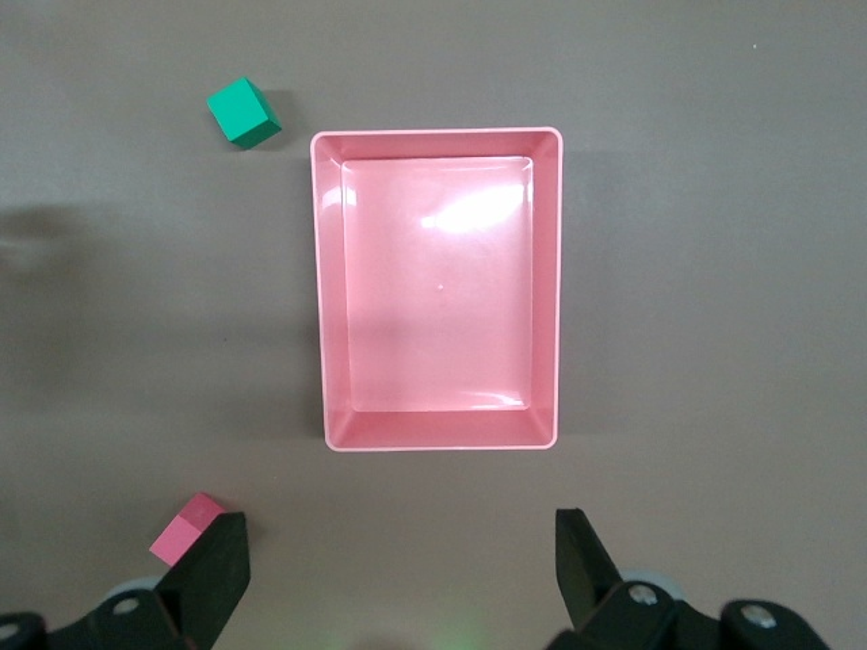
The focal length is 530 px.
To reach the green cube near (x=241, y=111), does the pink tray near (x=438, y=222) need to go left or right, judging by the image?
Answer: Left.
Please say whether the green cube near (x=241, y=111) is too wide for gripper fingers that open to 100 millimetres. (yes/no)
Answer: No.
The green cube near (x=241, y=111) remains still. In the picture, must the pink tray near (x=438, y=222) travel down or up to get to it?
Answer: Up.
